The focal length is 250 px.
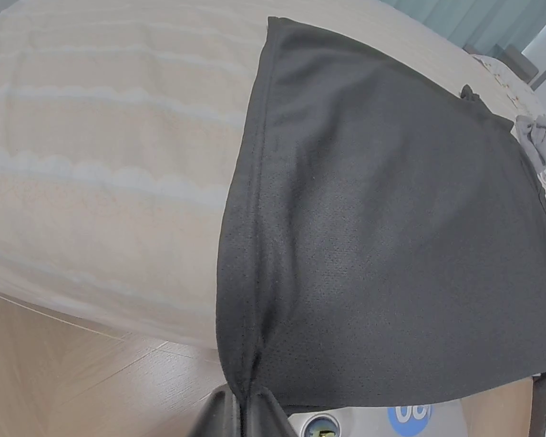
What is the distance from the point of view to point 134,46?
209mm

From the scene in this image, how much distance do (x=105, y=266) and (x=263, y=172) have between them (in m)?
0.111

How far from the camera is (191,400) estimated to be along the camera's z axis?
411 mm

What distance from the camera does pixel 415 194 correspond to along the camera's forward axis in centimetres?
20.2

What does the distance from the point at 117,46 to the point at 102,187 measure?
7.33 inches

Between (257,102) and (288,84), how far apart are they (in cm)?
4.4

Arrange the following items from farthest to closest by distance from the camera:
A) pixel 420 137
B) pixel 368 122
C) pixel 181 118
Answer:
pixel 420 137, pixel 368 122, pixel 181 118

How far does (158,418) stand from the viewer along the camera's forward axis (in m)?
0.366

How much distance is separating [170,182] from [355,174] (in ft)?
0.436

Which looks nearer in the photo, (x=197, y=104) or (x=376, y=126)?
(x=197, y=104)

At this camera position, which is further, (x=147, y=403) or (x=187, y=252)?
(x=147, y=403)

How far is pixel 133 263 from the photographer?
12.4 cm

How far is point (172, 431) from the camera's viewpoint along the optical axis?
1.183 feet

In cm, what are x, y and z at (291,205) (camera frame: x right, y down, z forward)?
(1.2, -0.8, 15.8)

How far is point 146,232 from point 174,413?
48.0 centimetres

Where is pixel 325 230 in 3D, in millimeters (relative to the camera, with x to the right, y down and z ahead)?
(34, 7, 160)

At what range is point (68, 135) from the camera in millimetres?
138

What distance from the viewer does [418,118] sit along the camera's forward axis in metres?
0.274

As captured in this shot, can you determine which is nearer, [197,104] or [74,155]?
[74,155]

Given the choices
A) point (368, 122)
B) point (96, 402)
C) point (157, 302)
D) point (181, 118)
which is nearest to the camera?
point (157, 302)

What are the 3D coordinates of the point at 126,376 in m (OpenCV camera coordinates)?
(-0.305, 0.325, 0.397)

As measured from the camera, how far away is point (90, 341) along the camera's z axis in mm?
413

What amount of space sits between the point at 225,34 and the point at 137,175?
23.1 cm
